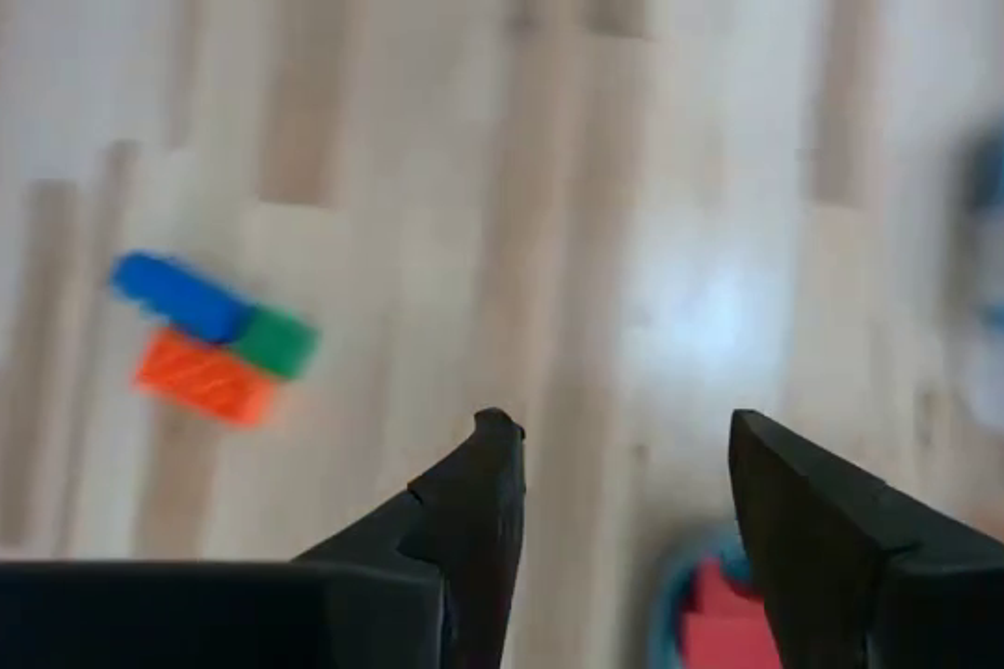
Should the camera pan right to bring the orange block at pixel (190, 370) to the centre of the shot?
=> No
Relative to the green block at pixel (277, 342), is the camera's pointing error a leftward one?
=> No
